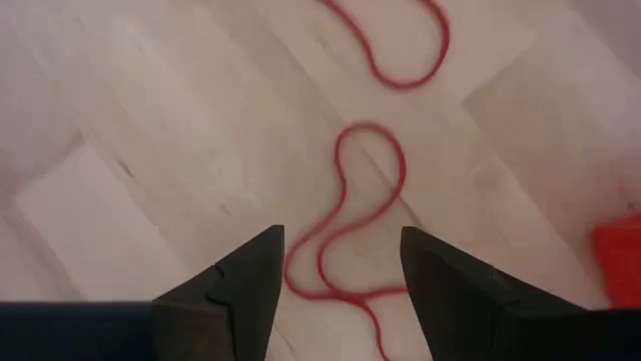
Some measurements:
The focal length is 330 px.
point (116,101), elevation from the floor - 0.0 cm
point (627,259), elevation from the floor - 1.9 cm
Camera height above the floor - 14.0 cm
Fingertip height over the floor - 3.1 cm
